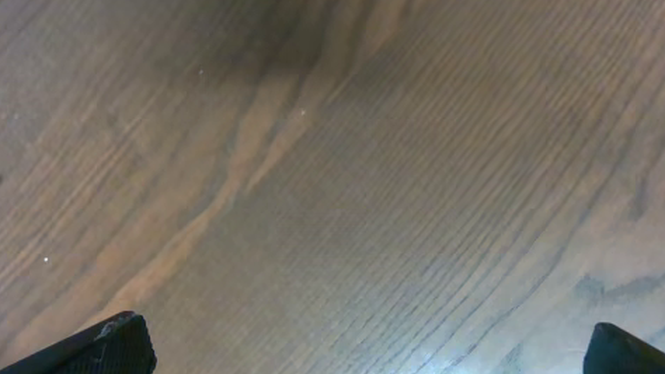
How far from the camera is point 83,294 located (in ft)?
1.005

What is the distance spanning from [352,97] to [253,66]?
66mm

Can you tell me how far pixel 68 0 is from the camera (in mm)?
313

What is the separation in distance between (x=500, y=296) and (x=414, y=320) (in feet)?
0.172

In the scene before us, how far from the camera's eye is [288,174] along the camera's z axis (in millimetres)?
285

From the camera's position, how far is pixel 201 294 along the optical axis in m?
0.293

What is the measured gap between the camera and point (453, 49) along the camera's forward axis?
26.9 cm

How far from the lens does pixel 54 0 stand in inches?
12.38

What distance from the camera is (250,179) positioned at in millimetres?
289

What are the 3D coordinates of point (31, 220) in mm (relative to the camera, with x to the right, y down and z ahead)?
(-199, 22, 313)

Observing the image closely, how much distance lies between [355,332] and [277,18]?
0.657ft

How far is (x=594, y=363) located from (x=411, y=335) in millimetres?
189

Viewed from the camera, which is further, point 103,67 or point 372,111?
point 103,67

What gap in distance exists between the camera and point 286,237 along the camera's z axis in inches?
11.18

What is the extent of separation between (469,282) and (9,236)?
302 mm

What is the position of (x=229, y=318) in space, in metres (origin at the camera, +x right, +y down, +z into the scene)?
(-0.064, 0.083, 0.289)

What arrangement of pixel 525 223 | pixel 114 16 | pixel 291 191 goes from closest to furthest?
1. pixel 525 223
2. pixel 291 191
3. pixel 114 16

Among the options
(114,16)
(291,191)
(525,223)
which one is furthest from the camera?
(114,16)

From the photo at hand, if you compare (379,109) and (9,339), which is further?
(9,339)

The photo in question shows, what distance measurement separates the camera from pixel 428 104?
0.271 metres

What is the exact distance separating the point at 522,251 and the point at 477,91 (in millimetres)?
98

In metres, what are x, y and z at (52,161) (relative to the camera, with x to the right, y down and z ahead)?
(-0.184, -0.017, 0.312)

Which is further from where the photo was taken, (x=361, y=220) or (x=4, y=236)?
(x=4, y=236)
